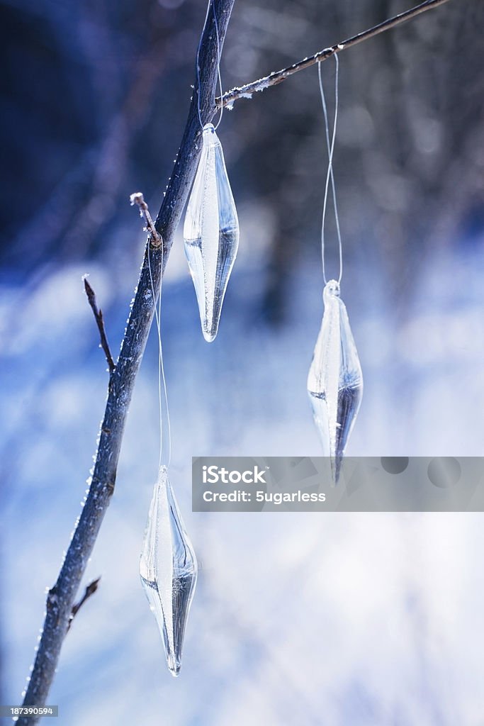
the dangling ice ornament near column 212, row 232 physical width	1.0 in
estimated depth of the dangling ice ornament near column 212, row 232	14.6 in
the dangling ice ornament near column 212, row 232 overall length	3.9 in
